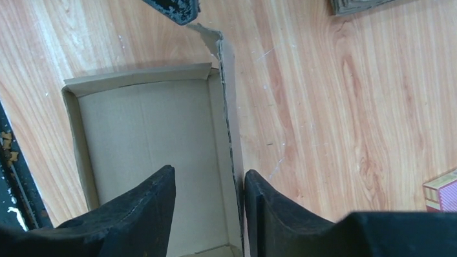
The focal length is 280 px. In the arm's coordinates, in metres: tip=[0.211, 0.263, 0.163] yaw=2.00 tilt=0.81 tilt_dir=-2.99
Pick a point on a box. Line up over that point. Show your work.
Box: at (450, 192)
Where the gripper would land: (177, 141)
Error right in the image ≈ 0.358 m
Error up in the image ≈ -0.079 m
Image right, in the arm's axes = (cos(yaw), sin(yaw)) = (cos(2.00), sin(2.00)) = (-0.416, 0.909)
Image up, in the arm's axes = (-sin(yaw), cos(yaw)) = (-0.909, -0.416)
Move = error right × image right + error up × image up = 0.358 × (-0.416, 0.909) + (-0.079) × (-0.909, -0.416) = (-0.077, 0.358) m
New position = tip + move = (0.211, 0.263) + (-0.077, 0.358) = (0.134, 0.621) m
Length of the move = √((-0.077)² + 0.358²) = 0.366 m
Lined up to begin with (within 0.02 m)? 0.366 ≥ 0.02, so no
